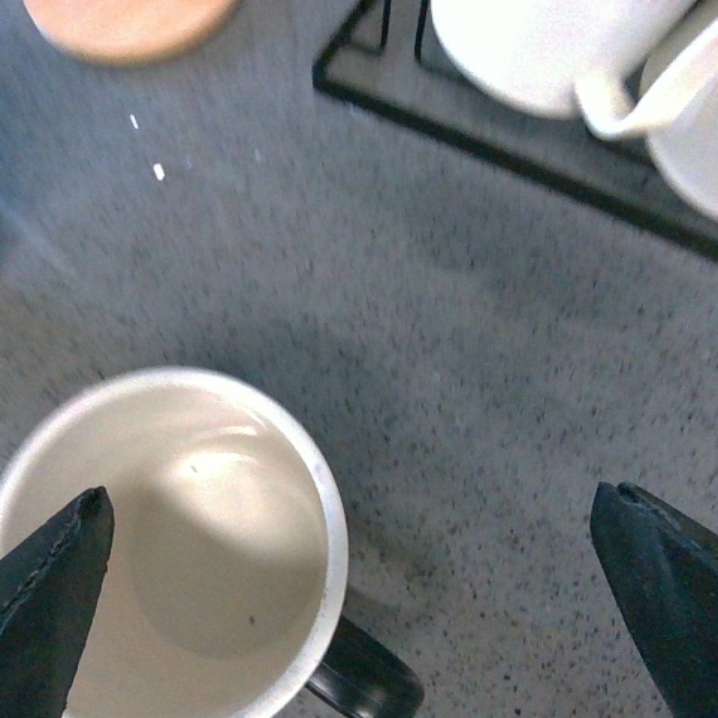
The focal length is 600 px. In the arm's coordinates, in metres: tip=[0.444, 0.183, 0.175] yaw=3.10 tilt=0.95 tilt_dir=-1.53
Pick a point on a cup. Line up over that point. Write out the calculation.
Cup: pixel (219, 620)
Going straight down, the gripper lands at: (338, 543)
Error right in the picture ≈ -0.047 m
Error up in the picture ≈ -0.017 m
Picture right, in the arm's axes = (cos(yaw), sin(yaw)) = (cos(3.10), sin(3.10)) = (-0.999, 0.042)
Picture up, in the arm's axes = (-sin(yaw), cos(yaw)) = (-0.042, -0.999)
Move = error right · picture right + error up · picture up = -0.047 · (-0.999, 0.042) + (-0.017) · (-0.042, -0.999) = (0.048, 0.015) m
New position = tip + move = (0.444, 0.183) + (0.048, 0.015) = (0.492, 0.198) m
Length of the move = √(0.048² + 0.015²) = 0.050 m
Already lined up (within 0.02 m)? 0.050 ≥ 0.02, so no
